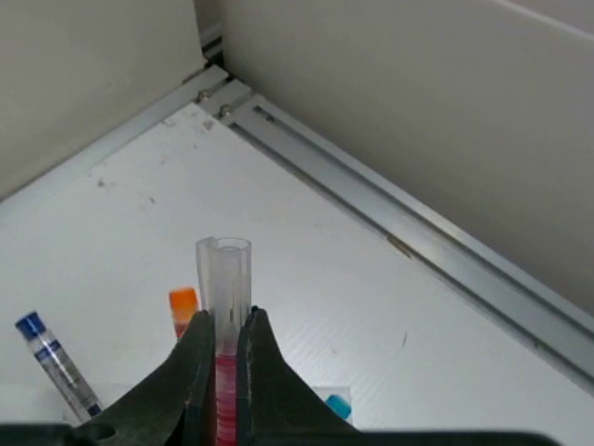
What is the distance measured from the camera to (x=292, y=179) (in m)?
0.443

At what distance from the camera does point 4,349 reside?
347 mm

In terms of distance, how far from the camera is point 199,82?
1.743ft

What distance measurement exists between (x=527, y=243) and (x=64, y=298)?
329 mm

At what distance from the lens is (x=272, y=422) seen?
77 millimetres

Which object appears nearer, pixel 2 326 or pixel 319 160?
pixel 2 326

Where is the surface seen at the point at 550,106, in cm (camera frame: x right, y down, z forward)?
(14.9, -6.9, 34.8)

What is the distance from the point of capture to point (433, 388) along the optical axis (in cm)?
34.4

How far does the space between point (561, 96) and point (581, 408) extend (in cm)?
18.1

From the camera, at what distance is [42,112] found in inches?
17.08

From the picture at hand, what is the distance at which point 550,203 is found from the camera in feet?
1.270

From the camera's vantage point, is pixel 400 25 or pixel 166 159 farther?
pixel 166 159

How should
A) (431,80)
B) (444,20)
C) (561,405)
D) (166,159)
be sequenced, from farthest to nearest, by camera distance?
(166,159), (431,80), (444,20), (561,405)

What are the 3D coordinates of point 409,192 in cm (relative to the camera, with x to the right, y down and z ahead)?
(9.1, -2.5, 47.4)

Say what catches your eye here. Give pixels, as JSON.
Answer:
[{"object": "pen", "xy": [223, 270]}]

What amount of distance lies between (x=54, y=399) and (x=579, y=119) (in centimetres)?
35.3

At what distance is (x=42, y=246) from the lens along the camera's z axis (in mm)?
397

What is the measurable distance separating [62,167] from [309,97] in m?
0.217
